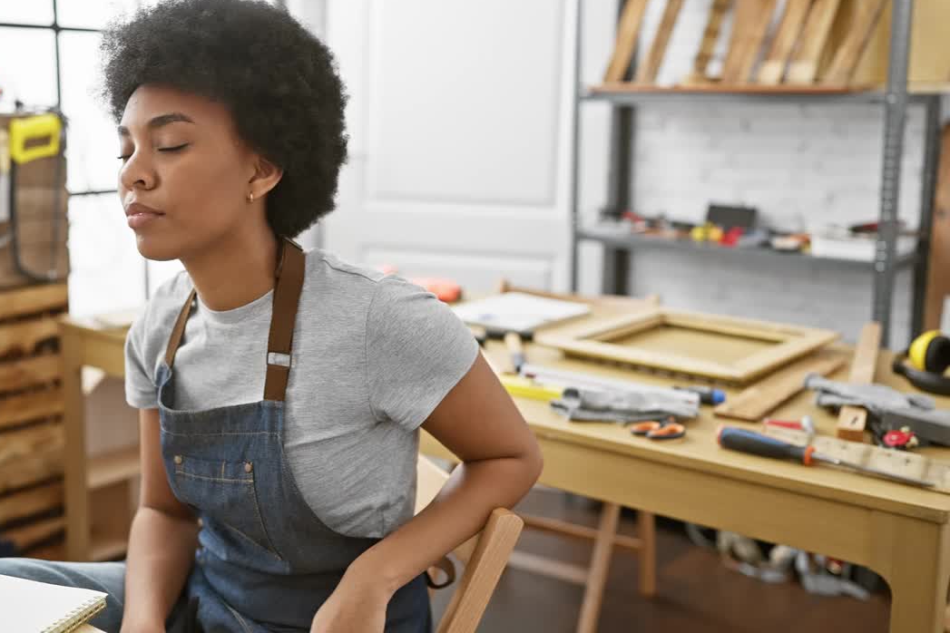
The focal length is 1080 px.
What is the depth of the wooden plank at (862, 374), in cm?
213.7
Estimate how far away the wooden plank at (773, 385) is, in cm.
204.3
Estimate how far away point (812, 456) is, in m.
1.713
